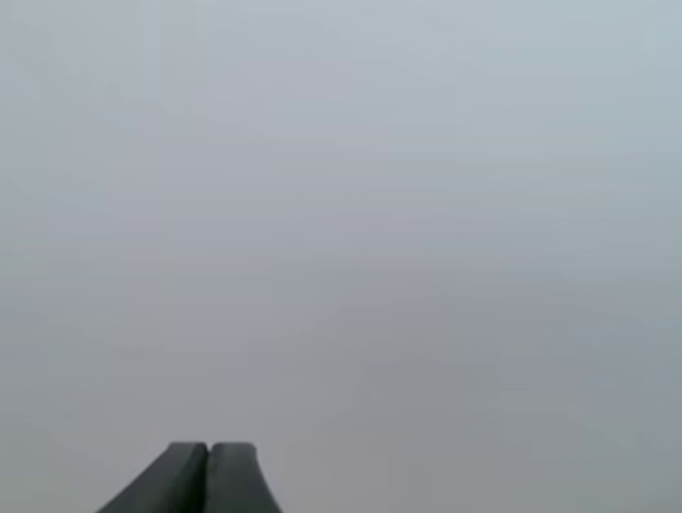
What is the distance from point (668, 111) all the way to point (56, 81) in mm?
422

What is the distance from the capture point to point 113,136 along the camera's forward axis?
0.473m

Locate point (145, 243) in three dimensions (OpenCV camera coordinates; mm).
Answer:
(-140, -9, 488)

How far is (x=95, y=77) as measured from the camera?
0.466 m

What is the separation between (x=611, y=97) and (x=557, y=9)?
71 millimetres

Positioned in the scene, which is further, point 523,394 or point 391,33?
point 523,394

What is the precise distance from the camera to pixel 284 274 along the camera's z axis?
0.500m

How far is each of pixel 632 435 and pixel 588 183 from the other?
0.655ft

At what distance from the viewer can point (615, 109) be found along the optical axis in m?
0.502

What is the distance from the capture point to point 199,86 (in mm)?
474

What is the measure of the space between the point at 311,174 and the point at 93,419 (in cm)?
24.7

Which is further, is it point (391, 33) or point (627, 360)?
point (627, 360)

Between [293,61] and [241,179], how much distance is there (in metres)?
0.087

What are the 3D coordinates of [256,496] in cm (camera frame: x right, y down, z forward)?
(-1.3, 3.6, 10.1)

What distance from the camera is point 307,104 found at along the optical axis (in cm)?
48.2

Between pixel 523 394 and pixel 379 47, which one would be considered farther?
pixel 523 394

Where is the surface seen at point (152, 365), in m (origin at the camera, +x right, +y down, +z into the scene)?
(-0.140, 0.081, 0.504)

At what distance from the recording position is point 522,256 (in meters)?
0.512

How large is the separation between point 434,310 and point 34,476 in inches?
13.15

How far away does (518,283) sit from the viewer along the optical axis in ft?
1.691

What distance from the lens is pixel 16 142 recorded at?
467 mm
